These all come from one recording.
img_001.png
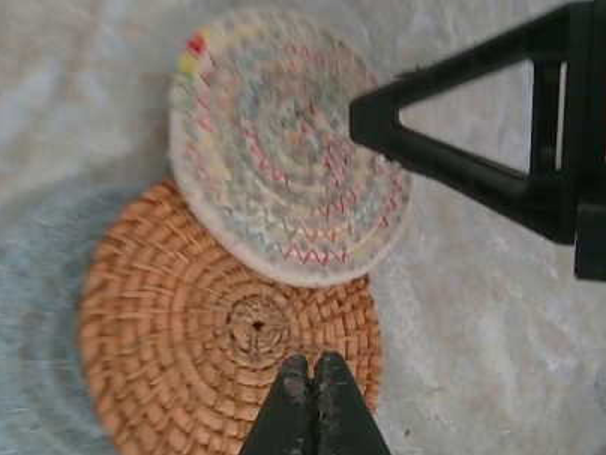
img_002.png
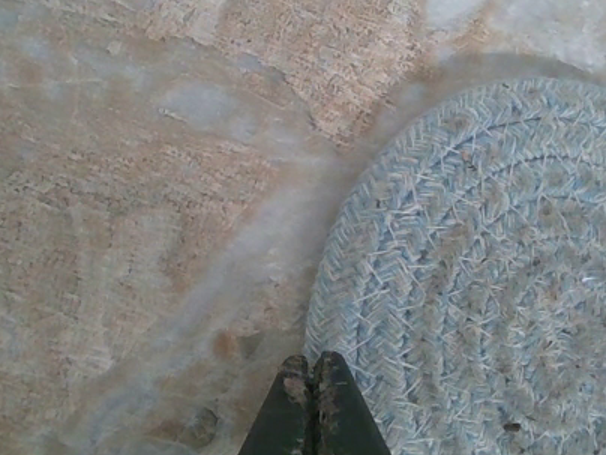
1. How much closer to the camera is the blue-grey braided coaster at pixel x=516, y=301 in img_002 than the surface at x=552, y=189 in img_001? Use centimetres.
5 centimetres
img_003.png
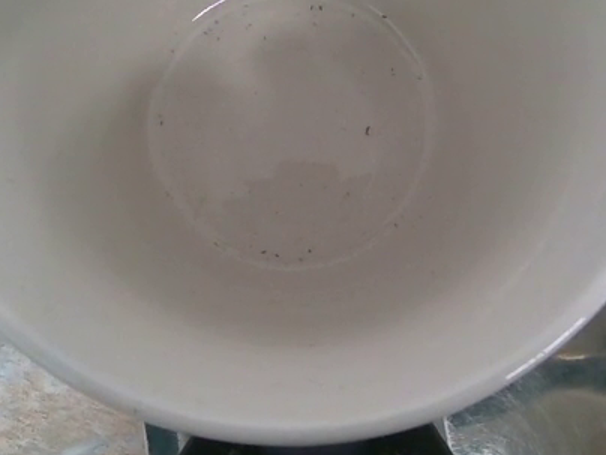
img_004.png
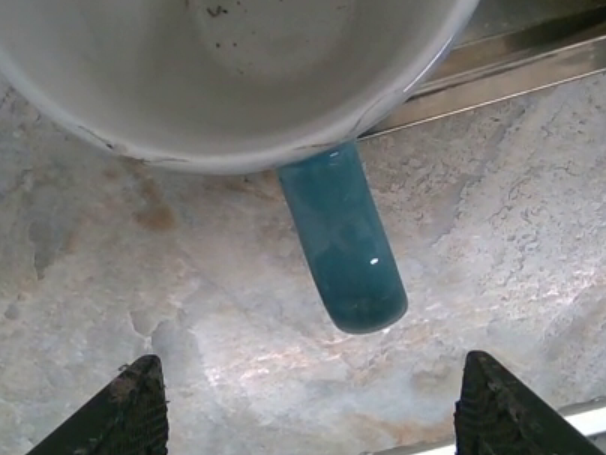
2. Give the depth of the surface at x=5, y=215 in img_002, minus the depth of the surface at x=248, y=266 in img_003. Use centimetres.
-3 centimetres
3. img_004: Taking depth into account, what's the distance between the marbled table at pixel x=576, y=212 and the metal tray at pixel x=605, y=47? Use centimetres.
5 centimetres
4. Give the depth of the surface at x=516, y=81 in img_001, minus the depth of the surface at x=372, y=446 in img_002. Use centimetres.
22 centimetres
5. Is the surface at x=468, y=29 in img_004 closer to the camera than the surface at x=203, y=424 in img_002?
no
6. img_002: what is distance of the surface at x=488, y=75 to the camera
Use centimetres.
12 centimetres
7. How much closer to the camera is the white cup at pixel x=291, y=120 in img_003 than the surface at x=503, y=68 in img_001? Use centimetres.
4 centimetres
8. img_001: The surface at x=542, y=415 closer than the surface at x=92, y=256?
no
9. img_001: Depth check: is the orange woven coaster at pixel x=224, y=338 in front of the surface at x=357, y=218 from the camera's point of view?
yes
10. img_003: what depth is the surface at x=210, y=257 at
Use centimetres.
12 centimetres
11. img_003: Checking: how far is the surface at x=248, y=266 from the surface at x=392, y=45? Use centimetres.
6 centimetres
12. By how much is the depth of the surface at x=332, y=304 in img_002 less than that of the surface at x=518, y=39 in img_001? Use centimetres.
5 centimetres
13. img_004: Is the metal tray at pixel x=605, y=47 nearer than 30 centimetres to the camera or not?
yes
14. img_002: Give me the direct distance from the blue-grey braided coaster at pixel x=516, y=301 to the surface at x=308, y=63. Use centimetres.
6 centimetres
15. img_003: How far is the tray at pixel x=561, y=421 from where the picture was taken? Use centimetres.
19 centimetres
